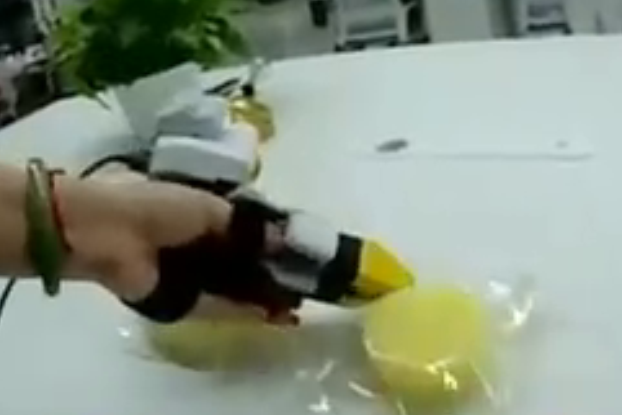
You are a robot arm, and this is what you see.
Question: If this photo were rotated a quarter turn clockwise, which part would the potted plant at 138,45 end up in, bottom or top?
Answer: top

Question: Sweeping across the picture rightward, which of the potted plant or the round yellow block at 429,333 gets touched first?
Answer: the potted plant

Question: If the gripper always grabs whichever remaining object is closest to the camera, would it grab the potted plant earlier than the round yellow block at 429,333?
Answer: no

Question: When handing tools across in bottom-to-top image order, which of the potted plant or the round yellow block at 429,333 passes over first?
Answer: the round yellow block

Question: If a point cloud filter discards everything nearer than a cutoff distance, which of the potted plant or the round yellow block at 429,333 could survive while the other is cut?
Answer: the potted plant

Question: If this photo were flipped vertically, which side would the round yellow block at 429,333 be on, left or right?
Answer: right

